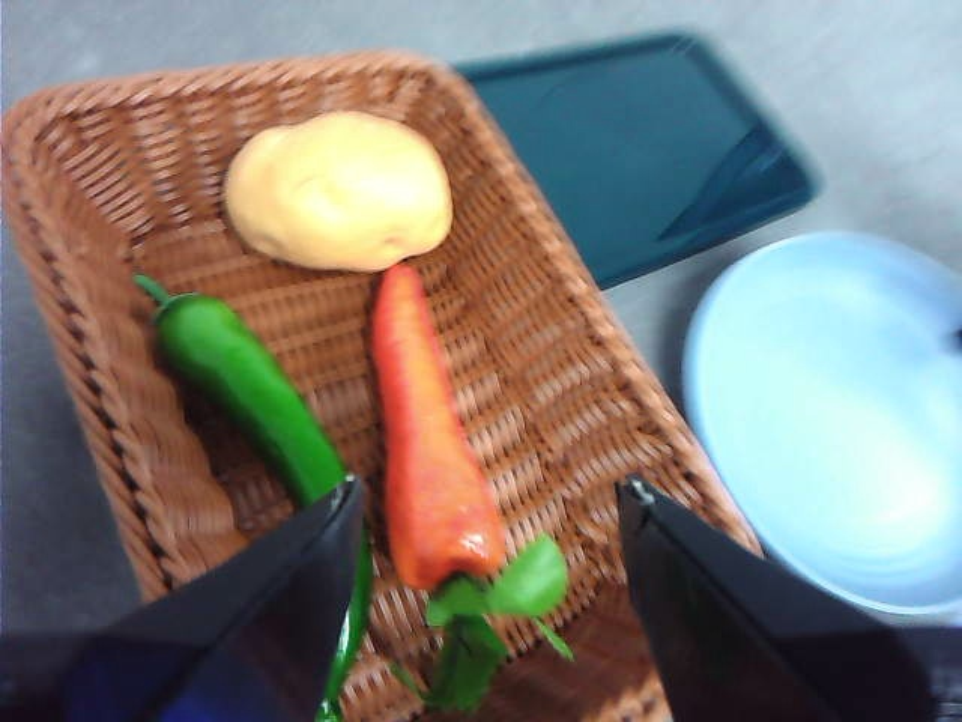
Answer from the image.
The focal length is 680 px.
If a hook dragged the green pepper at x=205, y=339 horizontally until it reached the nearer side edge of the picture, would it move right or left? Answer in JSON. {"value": "left"}
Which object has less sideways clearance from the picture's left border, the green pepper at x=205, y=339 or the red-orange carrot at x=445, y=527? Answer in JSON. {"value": "the green pepper"}
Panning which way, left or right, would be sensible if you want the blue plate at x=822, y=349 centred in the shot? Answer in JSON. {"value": "right"}
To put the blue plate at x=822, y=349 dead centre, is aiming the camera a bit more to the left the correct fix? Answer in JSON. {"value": "no"}
